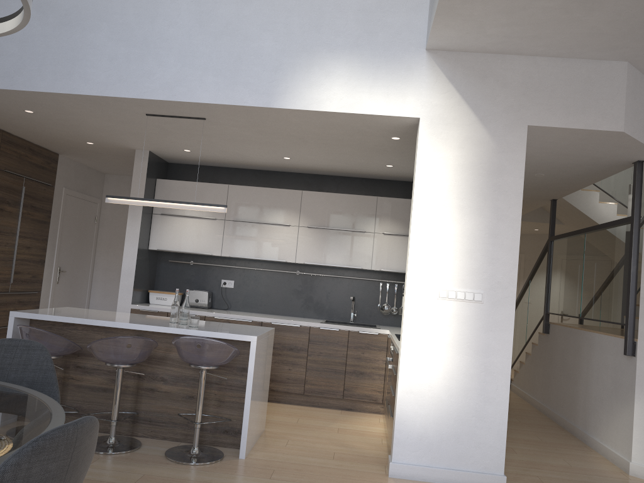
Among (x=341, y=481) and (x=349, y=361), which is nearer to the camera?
(x=341, y=481)

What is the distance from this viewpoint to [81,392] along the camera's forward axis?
420 cm

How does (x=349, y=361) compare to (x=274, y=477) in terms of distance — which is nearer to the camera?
(x=274, y=477)

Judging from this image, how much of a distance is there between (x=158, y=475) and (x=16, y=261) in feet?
12.1

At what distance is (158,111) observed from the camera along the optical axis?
4425 mm

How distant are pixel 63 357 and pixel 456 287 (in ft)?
9.76

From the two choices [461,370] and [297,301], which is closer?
[461,370]

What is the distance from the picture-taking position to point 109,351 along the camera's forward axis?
12.4 ft

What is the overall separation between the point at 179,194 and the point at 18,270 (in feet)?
6.33

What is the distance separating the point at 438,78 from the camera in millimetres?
3982

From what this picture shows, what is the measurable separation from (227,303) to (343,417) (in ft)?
6.34

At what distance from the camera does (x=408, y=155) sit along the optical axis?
511 cm

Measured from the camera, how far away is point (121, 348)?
378 centimetres

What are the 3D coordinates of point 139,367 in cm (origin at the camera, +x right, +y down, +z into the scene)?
(-137, 95, 418)

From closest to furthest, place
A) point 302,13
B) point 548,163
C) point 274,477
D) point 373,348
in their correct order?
point 274,477 < point 302,13 < point 548,163 < point 373,348

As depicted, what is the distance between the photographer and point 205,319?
5792 millimetres

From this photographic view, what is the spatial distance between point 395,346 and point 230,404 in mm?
1358

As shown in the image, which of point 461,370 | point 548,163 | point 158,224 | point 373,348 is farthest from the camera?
point 158,224

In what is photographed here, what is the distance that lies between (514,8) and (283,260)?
353 cm

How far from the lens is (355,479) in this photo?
12.1ft

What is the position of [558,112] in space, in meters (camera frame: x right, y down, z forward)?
(1.65, -0.90, 3.90)

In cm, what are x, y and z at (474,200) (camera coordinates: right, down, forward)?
(107, -28, 390)

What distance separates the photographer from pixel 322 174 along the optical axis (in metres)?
6.42
